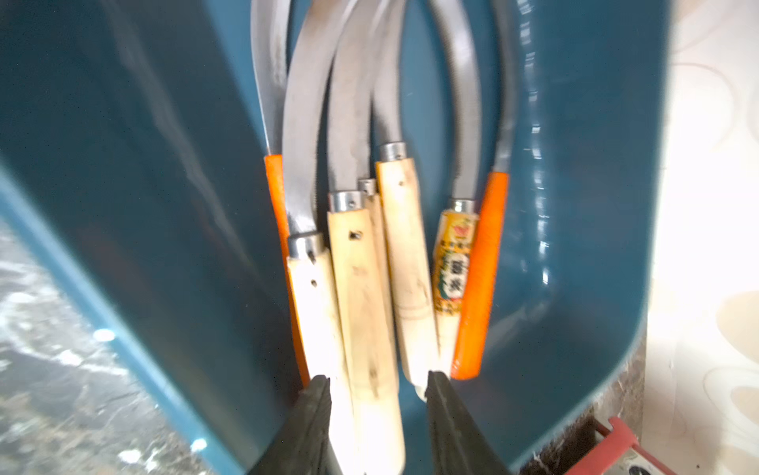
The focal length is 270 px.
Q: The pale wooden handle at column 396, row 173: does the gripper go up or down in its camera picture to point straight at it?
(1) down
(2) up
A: 2
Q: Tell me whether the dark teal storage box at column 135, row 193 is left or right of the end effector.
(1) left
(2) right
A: 1
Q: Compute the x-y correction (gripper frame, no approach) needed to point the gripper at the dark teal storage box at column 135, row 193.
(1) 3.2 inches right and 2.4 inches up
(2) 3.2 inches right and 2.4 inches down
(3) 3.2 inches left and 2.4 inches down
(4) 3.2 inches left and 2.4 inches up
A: 4
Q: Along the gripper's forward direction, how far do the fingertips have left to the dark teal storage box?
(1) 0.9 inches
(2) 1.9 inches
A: 1
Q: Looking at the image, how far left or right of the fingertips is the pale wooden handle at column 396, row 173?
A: 0.3 inches right
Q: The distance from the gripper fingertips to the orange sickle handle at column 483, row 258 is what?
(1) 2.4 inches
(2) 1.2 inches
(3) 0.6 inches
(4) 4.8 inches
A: 4
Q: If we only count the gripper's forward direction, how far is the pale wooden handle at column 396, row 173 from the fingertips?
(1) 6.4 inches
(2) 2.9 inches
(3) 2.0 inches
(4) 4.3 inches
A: 2
